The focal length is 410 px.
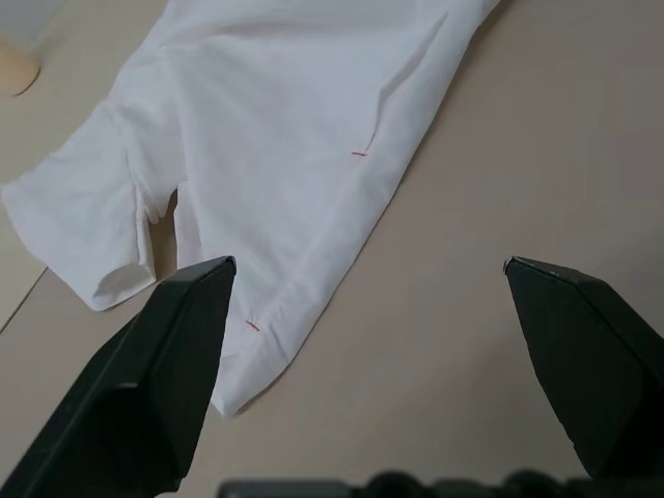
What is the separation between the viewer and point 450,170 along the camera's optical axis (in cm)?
19.5

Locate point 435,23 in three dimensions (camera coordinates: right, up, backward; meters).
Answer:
(0.059, 0.129, -0.231)

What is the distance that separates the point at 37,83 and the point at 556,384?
0.655 meters

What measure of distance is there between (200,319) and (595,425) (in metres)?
0.073

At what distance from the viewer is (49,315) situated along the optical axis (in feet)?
0.972

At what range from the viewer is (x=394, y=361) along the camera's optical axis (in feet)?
0.552

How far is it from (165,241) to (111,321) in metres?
0.062

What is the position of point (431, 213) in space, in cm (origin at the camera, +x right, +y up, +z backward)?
(4.6, 1.7, -19.0)

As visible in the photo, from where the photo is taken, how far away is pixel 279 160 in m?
0.237

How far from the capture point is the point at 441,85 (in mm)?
215

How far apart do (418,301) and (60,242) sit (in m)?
0.281

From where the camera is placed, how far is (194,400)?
7.3 cm

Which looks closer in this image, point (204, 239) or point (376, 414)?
point (376, 414)

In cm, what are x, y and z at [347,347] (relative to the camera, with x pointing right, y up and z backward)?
(0.7, -4.3, -18.1)

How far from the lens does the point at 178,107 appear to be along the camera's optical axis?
290 mm

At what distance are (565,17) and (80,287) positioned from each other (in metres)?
0.335

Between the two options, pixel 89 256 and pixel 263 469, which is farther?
pixel 89 256

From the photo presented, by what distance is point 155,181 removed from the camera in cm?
28.4

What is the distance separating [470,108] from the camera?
20.6 cm

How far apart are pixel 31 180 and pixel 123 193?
0.134m

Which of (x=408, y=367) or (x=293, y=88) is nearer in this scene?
(x=408, y=367)
